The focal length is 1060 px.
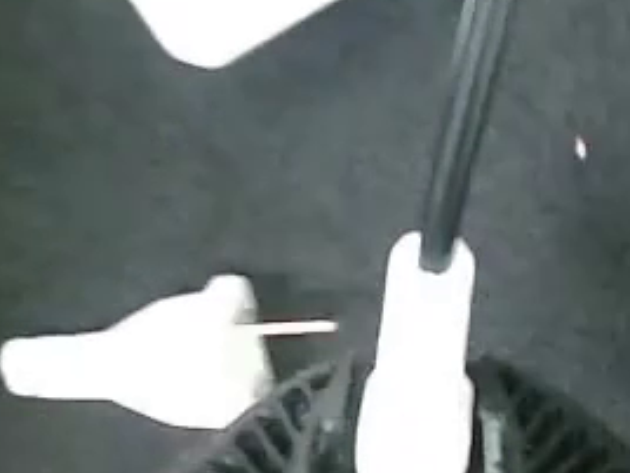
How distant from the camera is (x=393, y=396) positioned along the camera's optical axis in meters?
0.120

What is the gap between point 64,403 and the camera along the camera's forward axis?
0.600 feet

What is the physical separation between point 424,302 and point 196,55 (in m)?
0.041

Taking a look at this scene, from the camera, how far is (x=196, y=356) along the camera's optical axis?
0.164m

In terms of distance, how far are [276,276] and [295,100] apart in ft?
0.094

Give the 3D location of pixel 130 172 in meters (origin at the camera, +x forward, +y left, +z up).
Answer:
(0.163, 0.027, 0.009)

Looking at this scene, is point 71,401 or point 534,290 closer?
point 534,290

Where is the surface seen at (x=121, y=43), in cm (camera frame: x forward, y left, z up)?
(15.4, 2.6, 2.7)

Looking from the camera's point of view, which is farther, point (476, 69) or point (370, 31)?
point (370, 31)

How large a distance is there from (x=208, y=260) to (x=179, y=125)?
0.022 meters

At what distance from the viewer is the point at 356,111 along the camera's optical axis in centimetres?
15.2

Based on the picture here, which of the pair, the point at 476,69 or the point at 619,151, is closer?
the point at 476,69

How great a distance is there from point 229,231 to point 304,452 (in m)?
0.059

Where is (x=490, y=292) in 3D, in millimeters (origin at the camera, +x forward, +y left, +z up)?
(161, -27, -9)

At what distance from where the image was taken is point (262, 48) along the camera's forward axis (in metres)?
0.151

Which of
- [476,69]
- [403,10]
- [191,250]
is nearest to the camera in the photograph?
[476,69]

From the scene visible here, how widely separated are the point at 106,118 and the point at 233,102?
0.062 feet

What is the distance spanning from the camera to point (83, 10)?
15.3 cm

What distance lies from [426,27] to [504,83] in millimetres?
13

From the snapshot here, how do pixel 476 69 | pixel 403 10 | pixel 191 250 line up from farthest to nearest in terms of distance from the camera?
pixel 191 250 > pixel 403 10 > pixel 476 69

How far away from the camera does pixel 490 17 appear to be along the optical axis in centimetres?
10.8

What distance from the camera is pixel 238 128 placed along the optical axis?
15.7 cm

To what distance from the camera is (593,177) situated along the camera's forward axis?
15.0cm
